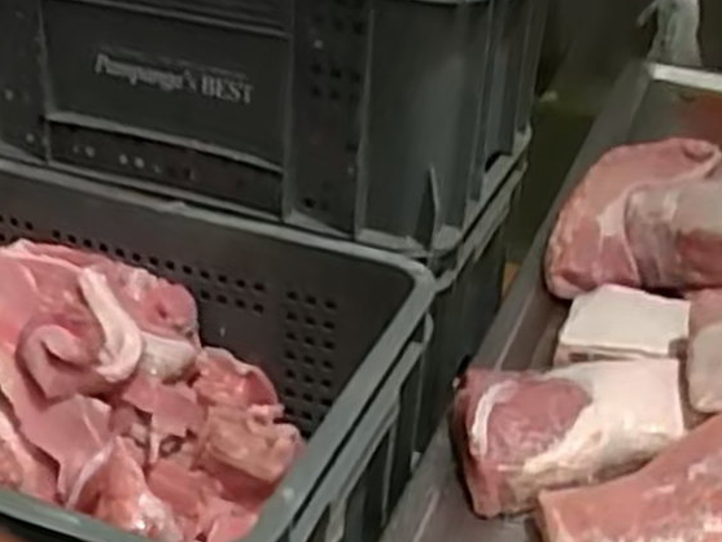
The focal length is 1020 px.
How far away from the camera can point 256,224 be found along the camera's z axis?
848 mm

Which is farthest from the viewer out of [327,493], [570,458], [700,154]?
[700,154]

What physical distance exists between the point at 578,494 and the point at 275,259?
11.87 inches

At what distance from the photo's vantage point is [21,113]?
0.899 meters

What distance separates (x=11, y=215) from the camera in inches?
36.05

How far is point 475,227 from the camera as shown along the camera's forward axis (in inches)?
36.01

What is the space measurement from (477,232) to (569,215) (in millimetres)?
236

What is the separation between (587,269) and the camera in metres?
1.071

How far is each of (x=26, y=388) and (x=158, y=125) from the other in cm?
26.9

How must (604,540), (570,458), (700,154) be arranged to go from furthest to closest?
(700,154) → (570,458) → (604,540)

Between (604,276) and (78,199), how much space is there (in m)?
0.539

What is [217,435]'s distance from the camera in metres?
0.824

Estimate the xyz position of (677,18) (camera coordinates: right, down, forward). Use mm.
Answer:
(770, -614, 2447)

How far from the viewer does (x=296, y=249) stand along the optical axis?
0.830 meters

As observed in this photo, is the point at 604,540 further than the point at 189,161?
No

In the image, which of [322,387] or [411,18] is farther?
[322,387]

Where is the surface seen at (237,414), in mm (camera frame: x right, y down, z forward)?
(-102, 118, 850)

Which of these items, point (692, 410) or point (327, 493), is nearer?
point (327, 493)

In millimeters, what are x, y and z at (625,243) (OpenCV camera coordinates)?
(302, -32, 1161)

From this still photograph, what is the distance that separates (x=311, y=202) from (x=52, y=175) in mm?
239

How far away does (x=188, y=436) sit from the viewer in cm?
78.4

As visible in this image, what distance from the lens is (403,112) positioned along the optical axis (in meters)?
0.785

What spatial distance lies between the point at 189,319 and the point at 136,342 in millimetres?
80
